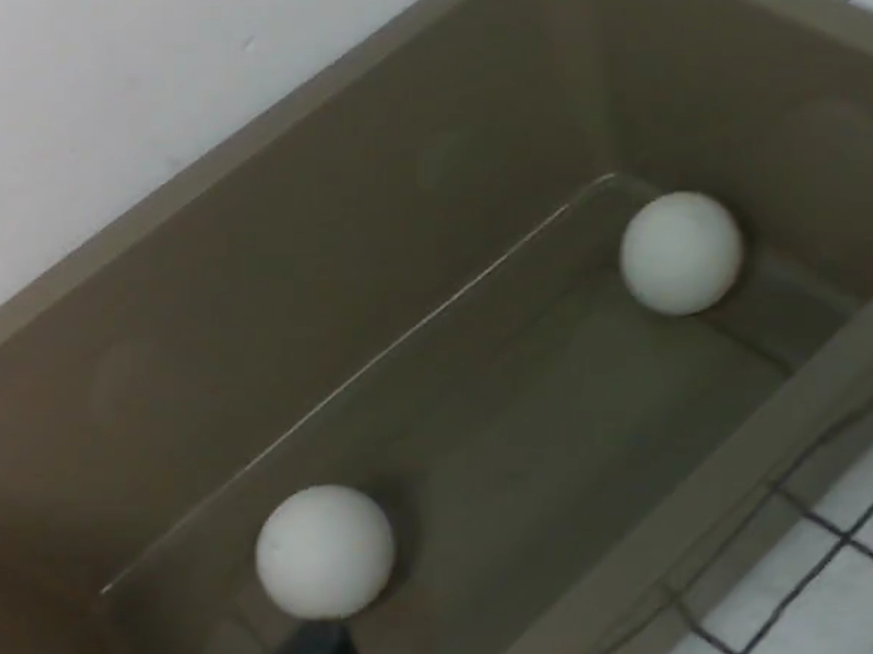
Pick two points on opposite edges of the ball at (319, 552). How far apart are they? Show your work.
Actual size ~ 4.1 cm
Opposite edges: (256, 552), (394, 552)
Apparent size = 394 - 256 = 138 px
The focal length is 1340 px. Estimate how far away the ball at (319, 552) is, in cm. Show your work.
Depth = focal length * actual size / apparent size = 1340 * 4.1 / 138 = 39.8 cm
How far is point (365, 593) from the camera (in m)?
0.402
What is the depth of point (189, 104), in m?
0.397
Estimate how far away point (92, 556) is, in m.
0.423
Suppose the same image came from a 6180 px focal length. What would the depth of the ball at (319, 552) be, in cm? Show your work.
Depth = focal length * actual size / apparent size = 6180 * 4.1 / 138 = 183.6 cm
